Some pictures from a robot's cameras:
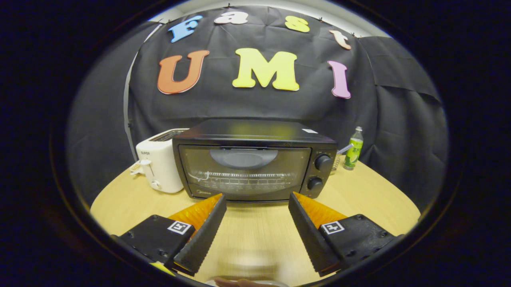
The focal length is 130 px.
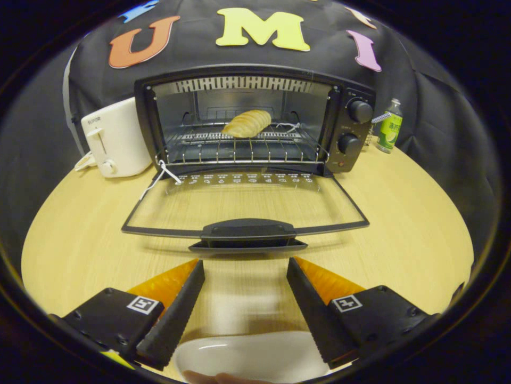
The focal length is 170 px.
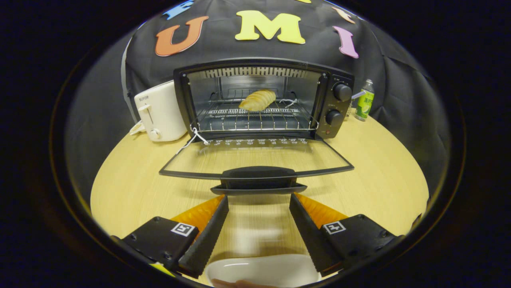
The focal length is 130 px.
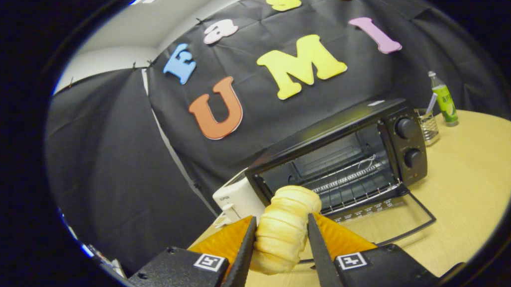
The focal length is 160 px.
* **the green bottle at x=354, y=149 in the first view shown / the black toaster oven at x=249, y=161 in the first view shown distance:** 0.430 meters
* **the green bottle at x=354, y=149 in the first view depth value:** 0.403 meters
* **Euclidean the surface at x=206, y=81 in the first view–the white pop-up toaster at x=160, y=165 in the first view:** 0.514 meters
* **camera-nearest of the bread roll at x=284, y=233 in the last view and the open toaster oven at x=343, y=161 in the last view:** the bread roll
